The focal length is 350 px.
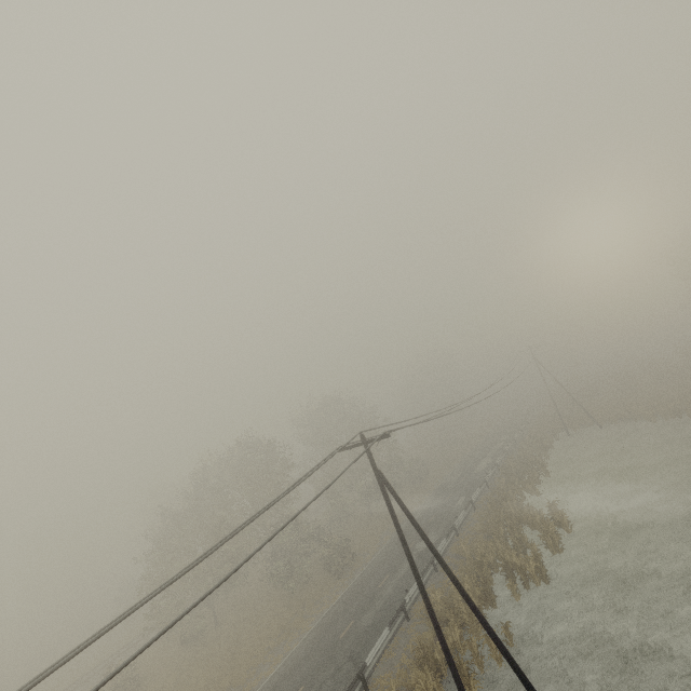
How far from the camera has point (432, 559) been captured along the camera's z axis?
26297 mm

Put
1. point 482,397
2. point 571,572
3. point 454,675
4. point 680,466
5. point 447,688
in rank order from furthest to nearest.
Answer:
1. point 482,397
2. point 680,466
3. point 571,572
4. point 447,688
5. point 454,675

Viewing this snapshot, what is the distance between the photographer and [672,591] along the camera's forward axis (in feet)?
55.0

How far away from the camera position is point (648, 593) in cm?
1717

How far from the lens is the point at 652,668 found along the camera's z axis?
13656 mm

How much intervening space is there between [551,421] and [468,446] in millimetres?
13853

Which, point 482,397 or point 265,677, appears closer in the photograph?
point 265,677

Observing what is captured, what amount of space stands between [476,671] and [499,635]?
7.91 feet

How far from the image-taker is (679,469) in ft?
88.9

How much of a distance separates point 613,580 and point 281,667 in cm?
2057

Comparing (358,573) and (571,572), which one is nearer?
(571,572)

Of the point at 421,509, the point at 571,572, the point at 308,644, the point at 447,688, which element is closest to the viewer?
the point at 447,688

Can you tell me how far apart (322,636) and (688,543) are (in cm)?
2282

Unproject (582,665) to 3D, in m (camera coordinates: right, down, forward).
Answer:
(10.22, 13.80, 14.90)

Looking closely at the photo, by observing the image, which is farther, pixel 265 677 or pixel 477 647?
pixel 265 677

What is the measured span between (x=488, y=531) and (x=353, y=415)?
73.1 feet

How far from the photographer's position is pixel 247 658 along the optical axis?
24.9 m
